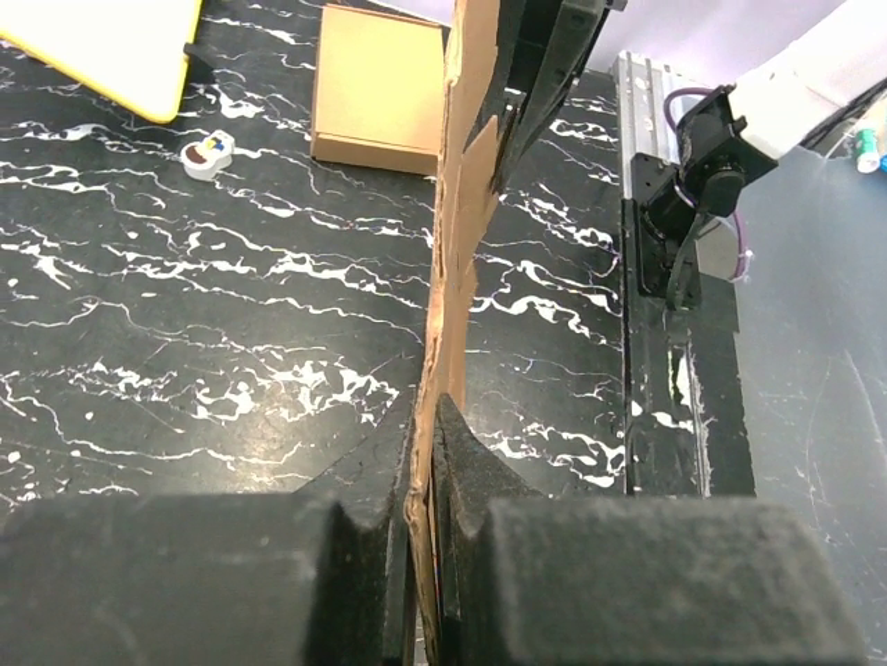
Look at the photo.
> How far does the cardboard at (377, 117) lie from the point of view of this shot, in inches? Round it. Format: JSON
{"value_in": 21}
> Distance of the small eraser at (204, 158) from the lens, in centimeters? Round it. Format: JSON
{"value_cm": 48}
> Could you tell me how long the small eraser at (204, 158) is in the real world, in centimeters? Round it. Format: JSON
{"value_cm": 5}
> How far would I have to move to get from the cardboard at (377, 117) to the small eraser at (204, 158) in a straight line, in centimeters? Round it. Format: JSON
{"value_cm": 17}
